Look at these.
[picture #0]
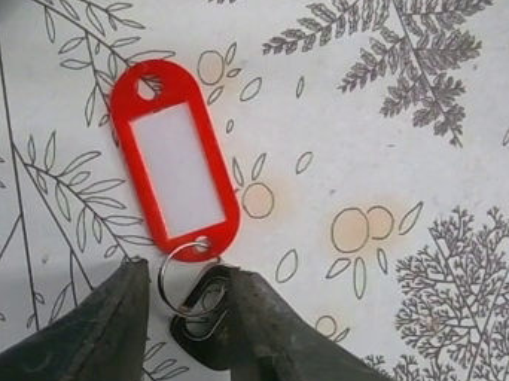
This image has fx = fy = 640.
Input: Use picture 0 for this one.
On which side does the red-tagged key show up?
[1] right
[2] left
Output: [2] left
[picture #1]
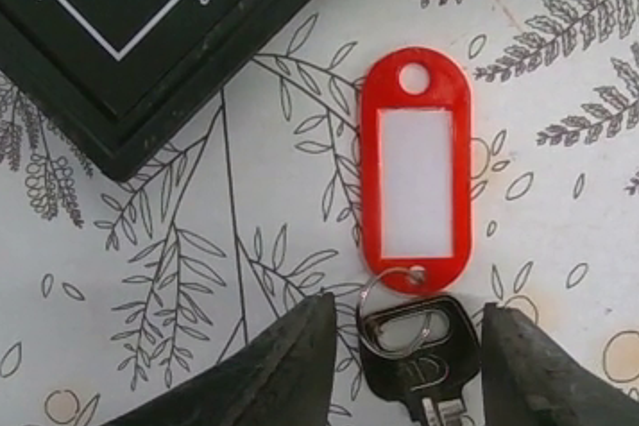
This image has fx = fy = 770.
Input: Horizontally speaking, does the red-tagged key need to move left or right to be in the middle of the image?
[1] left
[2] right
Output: [1] left
